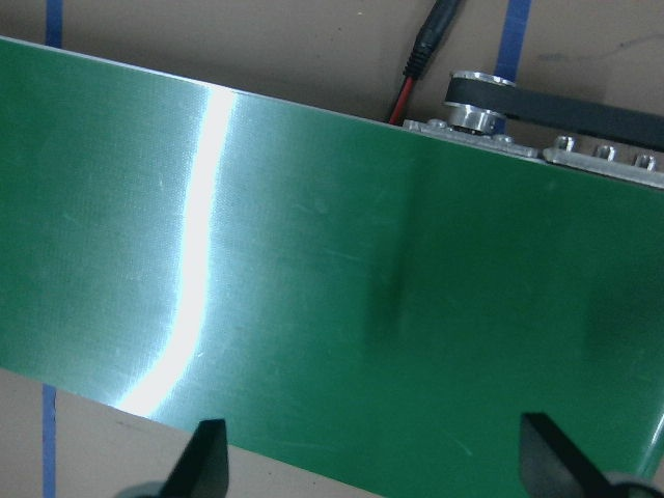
Tell me the distance from the viewpoint to the spot at pixel (216, 399). Answer: 211 mm
Measure the spot at pixel (183, 390) to the spot at pixel (464, 454), straight line. Answer: 123 mm
Depth check: which is nearer the camera, the spot at pixel (121, 467) or the spot at pixel (97, 156)? Answer: The spot at pixel (97, 156)
Tell me: the spot at pixel (183, 390) or the spot at pixel (555, 458), which is nearer the camera? Answer: The spot at pixel (555, 458)
What's the distance from my viewpoint to the spot at pixel (115, 38)? Answer: 258 mm
Measure the spot at pixel (216, 399) to the spot at pixel (555, 458), straight line. Answer: 142 mm
Let me check the distance from the spot at pixel (121, 467) to the spot at pixel (115, 38). Answer: 268 mm
